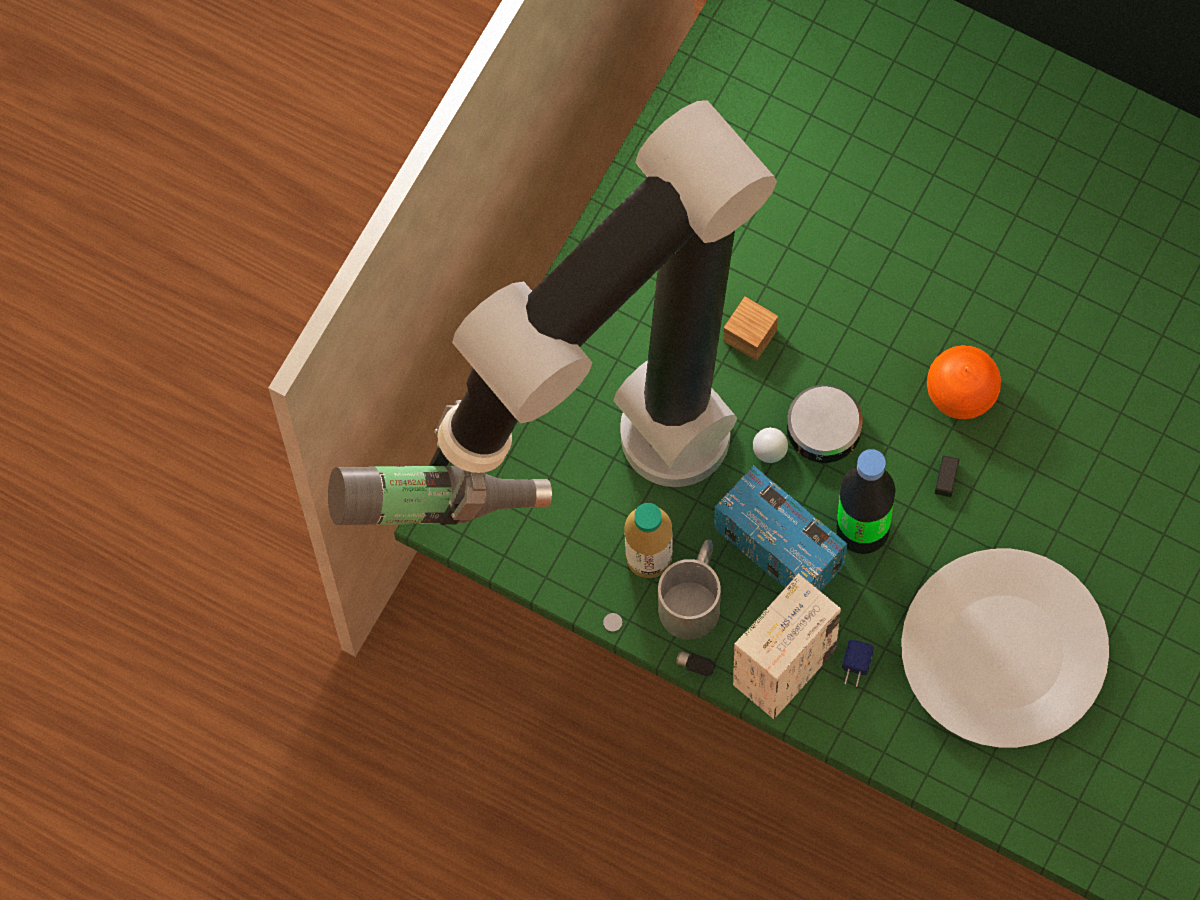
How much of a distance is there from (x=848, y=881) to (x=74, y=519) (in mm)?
1102

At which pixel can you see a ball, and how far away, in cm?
[770, 445], 469.8 cm

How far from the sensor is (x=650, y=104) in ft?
16.009

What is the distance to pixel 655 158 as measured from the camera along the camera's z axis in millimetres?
4054

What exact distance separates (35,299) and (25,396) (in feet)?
0.446

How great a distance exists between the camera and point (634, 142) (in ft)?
15.958

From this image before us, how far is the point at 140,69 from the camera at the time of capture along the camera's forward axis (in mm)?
5605

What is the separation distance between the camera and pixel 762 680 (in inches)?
178.38

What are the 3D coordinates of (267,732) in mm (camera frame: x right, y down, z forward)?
(-422, 359, 5302)

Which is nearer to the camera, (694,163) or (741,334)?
(694,163)

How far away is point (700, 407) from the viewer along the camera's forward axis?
15.035 ft

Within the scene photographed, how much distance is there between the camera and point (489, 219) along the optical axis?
4.880 m

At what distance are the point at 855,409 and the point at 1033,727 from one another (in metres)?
0.414

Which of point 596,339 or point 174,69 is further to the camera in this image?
point 174,69

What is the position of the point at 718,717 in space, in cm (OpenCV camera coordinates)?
(15.0, 33.9, 529.6)

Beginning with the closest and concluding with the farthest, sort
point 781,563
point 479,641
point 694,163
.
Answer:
point 694,163
point 781,563
point 479,641

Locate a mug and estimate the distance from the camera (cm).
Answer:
[690, 596], 467.9 cm

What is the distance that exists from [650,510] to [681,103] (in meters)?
0.568

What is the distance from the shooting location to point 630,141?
15.960 ft
